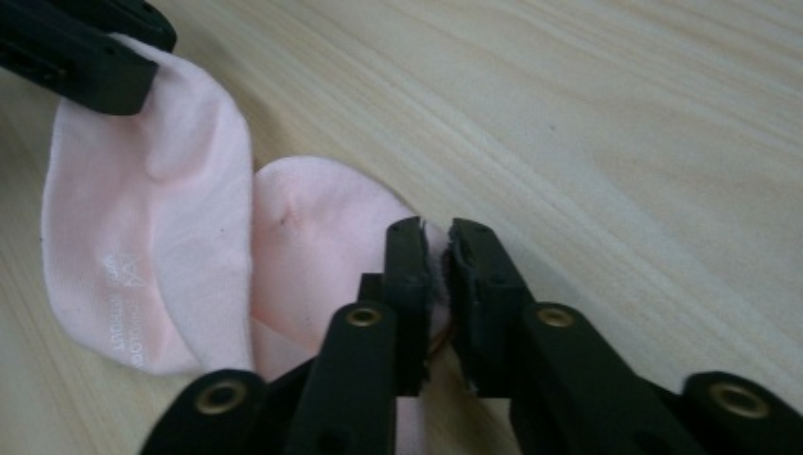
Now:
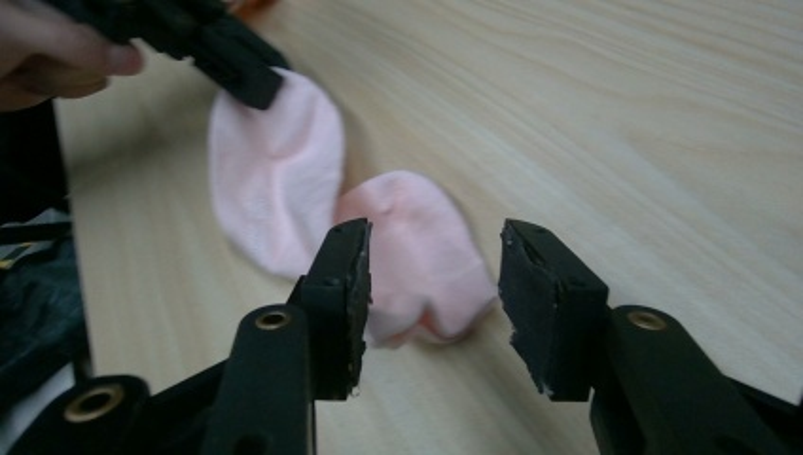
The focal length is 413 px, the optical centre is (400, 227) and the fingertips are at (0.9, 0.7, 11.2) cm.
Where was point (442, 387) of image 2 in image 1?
out of view
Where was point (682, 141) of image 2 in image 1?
[663, 164]
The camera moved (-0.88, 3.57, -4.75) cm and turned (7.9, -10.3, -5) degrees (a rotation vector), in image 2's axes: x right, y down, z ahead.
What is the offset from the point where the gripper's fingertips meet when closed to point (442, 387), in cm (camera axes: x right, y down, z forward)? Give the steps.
Match in image 1: out of view, so can't triangulate
Estimated depth ≈ 13.6 cm
Right of the camera = (x - centre x) · depth / focal length = (442 - 400) · 13.6 / 413 = 1.4 cm
Down from the camera = (y - centre y) · depth / focal length = (387 - 227) · 13.6 / 413 = 5.3 cm
From the fingertips = (right, down, depth) - fingertips = (1.4, 5.3, 13.6) - (0.9, 0.7, 11.2) = (0.5, 4.6, 2.4) cm
Between the fingers? no
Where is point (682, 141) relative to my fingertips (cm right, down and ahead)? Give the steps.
Match in image 1: (663, 164)
Lens distortion: small
Without the rotation = (663, 164) rotated by (-7.9, 10.3, 5) degrees = (782, 246)
Parallax in y = 246 - 141 = 105 px
Pixels from centre = 246 - 227 = 19 px
Depth = (focal length · move down - pixels from centre · move ahead) / parallax = (413 · 3.57 - 19 · (-4.75)) / 105 = (1474.41 - (-90.25)) / 105 = 1564.66 / 105 = 14.9 cm
Right of the camera = (x - centre x) · depth / focal length = (682 - 400) · 14.9 / 413 = 10.2 cm
Down from the camera = (y - centre y) · depth / focal length = (141 - 227) · 14.9 / 413 = -3.1 cm
From the fingertips = (right, down, depth) - fingertips = (10.2, -3.1, 14.9) - (0.9, 0.7, 11.2) = (9.3, -3.8, 3.7) cm
Between the fingers? no
